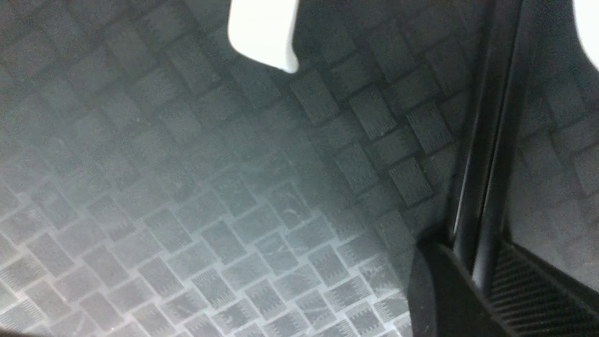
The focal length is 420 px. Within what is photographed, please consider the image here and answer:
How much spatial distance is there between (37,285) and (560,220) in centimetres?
14.8

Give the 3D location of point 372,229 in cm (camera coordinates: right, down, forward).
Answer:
(2.0, 1.5, 11.8)

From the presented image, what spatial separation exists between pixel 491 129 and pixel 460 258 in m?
0.04

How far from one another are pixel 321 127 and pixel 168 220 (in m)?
0.05

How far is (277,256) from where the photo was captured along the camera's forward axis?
12.0 centimetres

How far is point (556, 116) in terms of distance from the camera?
10.9 cm

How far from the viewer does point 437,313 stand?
88 mm

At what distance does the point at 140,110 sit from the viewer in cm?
10.6

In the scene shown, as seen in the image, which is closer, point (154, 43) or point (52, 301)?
point (154, 43)

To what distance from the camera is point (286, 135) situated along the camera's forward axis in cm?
10.9

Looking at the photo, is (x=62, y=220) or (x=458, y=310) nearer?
(x=458, y=310)

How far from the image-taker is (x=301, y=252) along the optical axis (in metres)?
0.12

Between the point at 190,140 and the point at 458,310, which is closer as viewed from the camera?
the point at 458,310

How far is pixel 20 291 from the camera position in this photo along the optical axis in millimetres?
121

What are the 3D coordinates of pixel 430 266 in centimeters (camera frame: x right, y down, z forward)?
(3.1, 2.3, 10.3)

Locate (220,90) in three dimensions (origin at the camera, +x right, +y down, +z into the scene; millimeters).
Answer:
(-20, -21, 105)

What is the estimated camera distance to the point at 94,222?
0.378 feet

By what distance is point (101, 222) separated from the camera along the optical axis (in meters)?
0.12

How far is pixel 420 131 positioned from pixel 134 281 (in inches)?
3.52

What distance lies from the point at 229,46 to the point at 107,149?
0.04 m

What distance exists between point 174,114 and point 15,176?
46 mm
